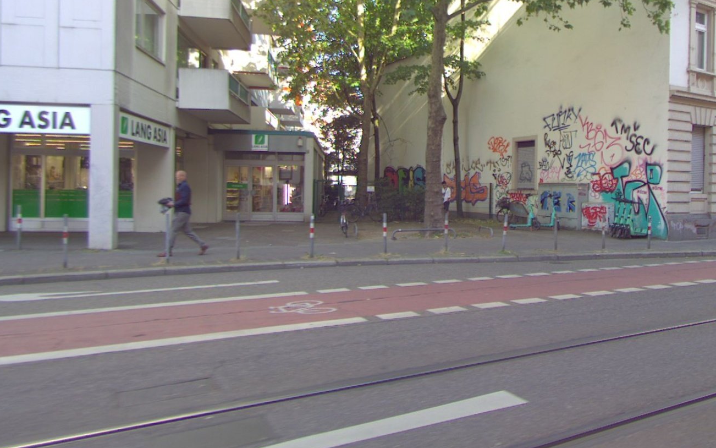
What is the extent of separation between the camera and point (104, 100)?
1277 cm

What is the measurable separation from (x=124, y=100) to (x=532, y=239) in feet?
36.8

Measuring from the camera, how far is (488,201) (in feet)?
76.6

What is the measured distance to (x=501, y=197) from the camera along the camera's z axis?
852 inches

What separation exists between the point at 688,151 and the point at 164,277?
52.4ft

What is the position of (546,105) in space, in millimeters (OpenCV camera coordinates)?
(7266, -4345, 20014)

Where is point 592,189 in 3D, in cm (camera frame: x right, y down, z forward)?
(819, -114, 1818)

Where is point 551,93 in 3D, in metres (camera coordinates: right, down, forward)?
(7.35, -4.76, 19.73)

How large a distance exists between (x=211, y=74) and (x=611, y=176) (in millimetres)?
13426

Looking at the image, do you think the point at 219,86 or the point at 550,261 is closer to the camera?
the point at 550,261

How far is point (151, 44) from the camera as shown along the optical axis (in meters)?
16.1

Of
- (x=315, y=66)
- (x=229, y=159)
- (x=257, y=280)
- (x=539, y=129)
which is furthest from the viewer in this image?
(x=315, y=66)

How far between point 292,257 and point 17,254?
216 inches

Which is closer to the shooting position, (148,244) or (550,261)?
(550,261)

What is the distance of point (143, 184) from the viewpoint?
56.3 ft

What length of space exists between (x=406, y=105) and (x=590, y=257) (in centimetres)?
1783

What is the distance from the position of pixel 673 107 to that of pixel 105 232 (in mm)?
16133

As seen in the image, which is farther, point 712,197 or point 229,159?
point 229,159

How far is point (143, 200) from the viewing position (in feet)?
56.4

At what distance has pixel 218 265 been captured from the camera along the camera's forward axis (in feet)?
35.7

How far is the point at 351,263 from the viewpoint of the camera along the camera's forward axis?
1131 centimetres

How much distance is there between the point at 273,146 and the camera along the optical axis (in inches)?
840

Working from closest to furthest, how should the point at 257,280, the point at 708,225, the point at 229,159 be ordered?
the point at 257,280 → the point at 708,225 → the point at 229,159
